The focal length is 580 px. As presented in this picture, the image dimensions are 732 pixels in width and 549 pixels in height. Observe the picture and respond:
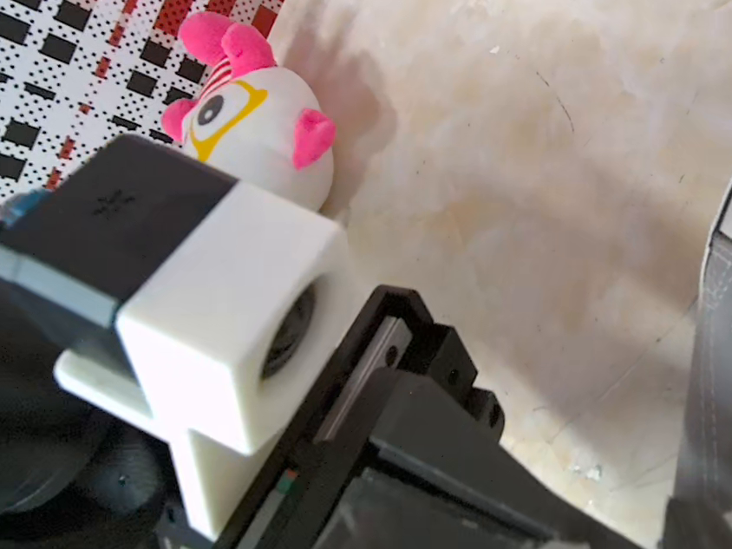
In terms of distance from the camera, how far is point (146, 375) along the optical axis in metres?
0.11

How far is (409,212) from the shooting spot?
14.12 inches

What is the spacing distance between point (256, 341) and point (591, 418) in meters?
0.18

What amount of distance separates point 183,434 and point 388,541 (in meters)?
0.05

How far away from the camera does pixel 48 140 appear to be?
0.63 metres

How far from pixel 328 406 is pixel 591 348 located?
0.12 m

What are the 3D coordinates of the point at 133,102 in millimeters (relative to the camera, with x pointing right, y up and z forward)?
(-221, 163, 648)

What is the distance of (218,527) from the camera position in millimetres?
159

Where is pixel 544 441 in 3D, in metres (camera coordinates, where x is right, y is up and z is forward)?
(0.078, -0.068, 0.250)

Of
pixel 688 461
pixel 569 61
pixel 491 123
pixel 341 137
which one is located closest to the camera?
pixel 688 461

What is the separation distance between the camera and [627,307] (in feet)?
0.74

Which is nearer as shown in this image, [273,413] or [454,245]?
[273,413]

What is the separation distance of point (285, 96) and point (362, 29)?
105 mm

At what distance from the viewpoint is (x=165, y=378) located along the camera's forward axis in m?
0.10

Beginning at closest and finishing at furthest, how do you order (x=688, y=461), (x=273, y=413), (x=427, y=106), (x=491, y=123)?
(x=273, y=413), (x=688, y=461), (x=491, y=123), (x=427, y=106)

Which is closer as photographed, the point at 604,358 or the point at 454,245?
the point at 604,358

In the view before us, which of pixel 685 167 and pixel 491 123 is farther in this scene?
pixel 491 123

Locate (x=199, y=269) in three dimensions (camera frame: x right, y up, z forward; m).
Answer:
(-0.025, 0.001, 0.103)

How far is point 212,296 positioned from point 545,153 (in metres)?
0.22

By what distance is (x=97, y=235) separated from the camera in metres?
0.11

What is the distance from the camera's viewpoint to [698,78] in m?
0.22

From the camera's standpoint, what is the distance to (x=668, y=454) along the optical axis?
0.20 metres

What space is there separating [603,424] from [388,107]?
252 mm
